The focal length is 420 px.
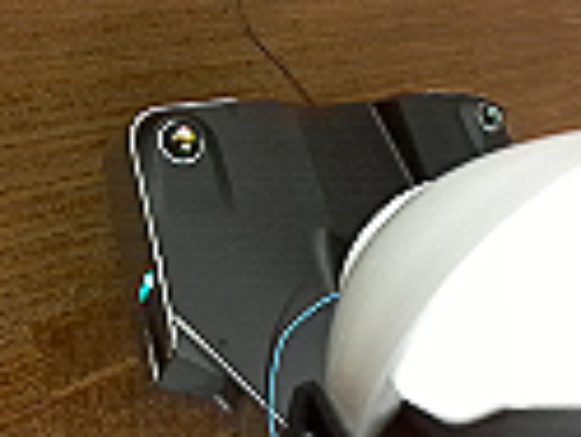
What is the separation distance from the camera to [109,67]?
2.574 feet

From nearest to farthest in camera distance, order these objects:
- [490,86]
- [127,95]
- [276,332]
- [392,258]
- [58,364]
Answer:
[392,258] → [276,332] → [58,364] → [127,95] → [490,86]

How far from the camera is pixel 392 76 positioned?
1.084m

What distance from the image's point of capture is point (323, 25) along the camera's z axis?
1.022 m

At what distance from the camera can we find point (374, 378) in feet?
0.547

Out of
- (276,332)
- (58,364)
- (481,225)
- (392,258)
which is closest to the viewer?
(481,225)

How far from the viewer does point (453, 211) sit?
0.182 meters

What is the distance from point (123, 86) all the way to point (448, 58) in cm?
88.2

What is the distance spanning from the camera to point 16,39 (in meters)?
0.731

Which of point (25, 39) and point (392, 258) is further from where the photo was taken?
point (25, 39)

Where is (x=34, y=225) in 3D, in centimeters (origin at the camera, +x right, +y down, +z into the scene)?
(-42.5, 1.2, 68.0)

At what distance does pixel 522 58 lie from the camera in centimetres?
135.5

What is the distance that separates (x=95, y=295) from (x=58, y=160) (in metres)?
0.244

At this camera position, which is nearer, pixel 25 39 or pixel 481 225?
pixel 481 225

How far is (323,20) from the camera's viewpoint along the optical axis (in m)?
1.025

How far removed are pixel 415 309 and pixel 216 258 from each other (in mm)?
331

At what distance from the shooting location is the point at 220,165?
20.04 inches

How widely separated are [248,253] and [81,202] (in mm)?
396

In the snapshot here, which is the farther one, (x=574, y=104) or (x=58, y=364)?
(x=574, y=104)

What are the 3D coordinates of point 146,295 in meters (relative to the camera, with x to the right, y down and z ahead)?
(-0.163, 0.087, 0.468)

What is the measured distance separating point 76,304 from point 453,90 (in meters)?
1.061

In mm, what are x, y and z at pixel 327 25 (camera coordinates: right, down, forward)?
(89, -468, 1027)

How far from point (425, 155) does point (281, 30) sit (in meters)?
0.508
